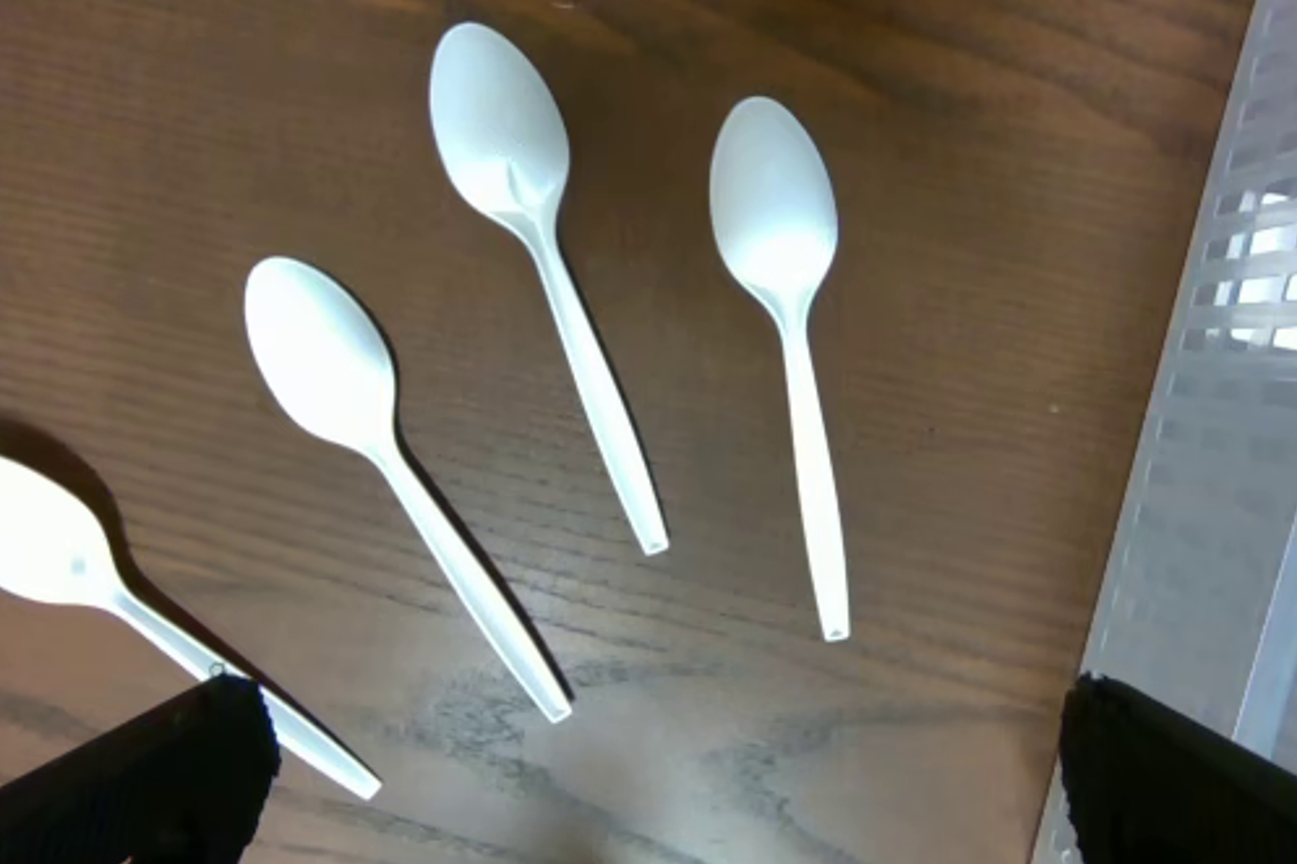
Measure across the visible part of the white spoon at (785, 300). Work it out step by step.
Physical span ≈ 17.0 cm
Endpoints: (757, 97), (834, 639)
Apparent span = √((834 − 757)² + (639 − 97)²) = 547 px
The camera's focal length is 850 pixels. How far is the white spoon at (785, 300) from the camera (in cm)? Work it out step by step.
Distance from the camera = focal length × physical span ÷ apparent span = 850 × 17.0 ÷ 547 = 26.4 cm
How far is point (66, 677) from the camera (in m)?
0.270
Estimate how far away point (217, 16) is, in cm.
24.8
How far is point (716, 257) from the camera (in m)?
0.259
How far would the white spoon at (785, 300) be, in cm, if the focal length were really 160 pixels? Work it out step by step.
Distance from the camera = focal length × physical span ÷ apparent span = 160 × 17.0 ÷ 547 = 5.0 cm
